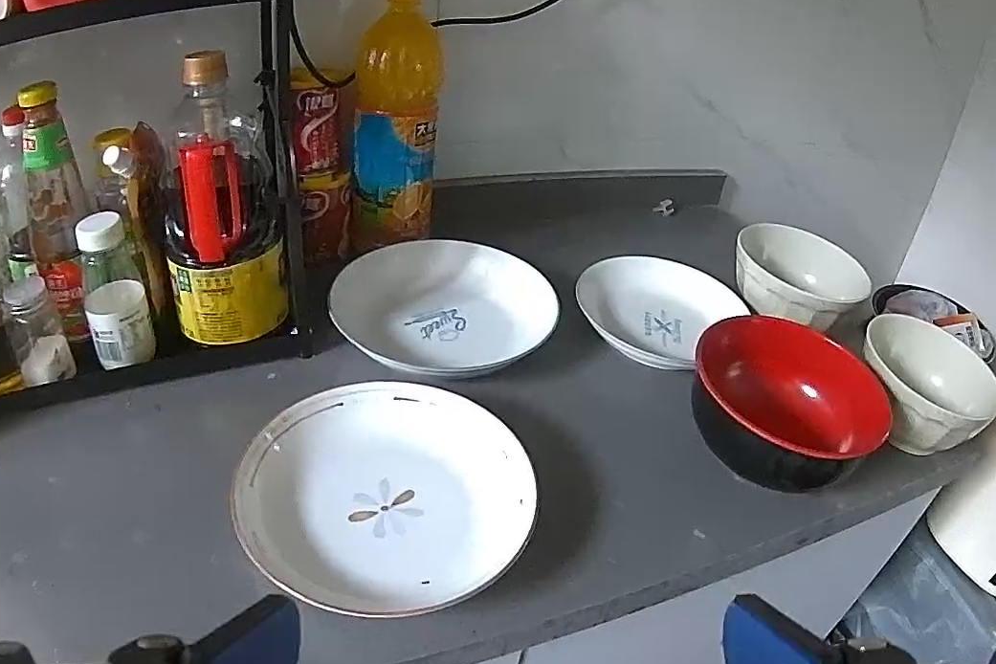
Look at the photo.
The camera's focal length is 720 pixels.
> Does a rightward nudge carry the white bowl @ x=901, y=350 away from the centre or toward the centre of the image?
Away from the centre.
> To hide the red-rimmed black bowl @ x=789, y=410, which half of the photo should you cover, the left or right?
Right.
